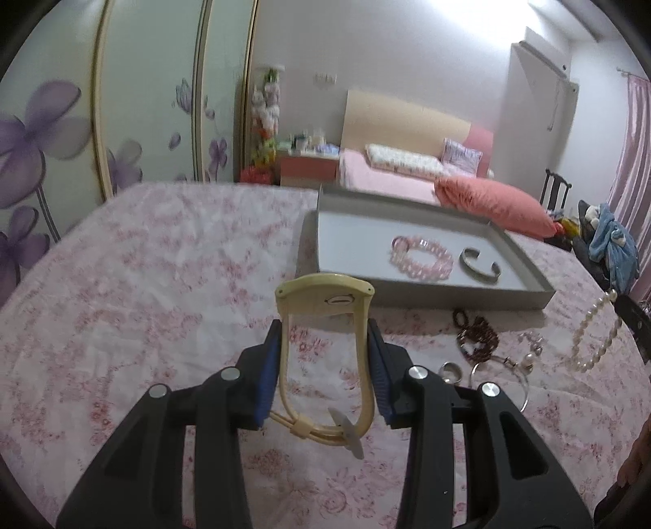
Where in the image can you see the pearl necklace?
(594, 333)

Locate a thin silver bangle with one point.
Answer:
(525,383)

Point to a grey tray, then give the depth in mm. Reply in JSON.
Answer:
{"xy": [525, 268], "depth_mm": 297}

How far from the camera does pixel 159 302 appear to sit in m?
0.192

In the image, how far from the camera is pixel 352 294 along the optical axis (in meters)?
0.114

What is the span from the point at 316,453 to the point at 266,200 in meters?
0.358

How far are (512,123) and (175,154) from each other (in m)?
2.968

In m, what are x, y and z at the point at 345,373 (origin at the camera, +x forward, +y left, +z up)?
(0.170, -0.015, -0.079)

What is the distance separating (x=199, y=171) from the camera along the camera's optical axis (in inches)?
53.39

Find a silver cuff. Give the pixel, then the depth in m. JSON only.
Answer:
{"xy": [480, 265], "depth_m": 0.315}

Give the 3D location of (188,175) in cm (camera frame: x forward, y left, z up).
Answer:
(127.3, 81.4, 53.6)

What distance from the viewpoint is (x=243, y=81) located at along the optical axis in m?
1.614

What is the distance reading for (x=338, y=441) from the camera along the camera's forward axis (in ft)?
0.320

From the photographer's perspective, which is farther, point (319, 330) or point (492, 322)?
point (492, 322)

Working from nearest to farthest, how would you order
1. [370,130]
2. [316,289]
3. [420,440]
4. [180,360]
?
[420,440] → [316,289] → [180,360] → [370,130]

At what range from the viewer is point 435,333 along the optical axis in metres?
0.209

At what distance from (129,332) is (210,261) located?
0.384ft

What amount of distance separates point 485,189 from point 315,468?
55.36 inches

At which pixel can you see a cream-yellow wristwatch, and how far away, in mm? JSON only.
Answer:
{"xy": [323, 296], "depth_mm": 115}

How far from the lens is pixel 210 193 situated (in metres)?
0.392

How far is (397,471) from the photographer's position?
11.2cm

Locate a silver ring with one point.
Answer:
(449, 370)

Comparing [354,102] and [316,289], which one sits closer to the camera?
[316,289]
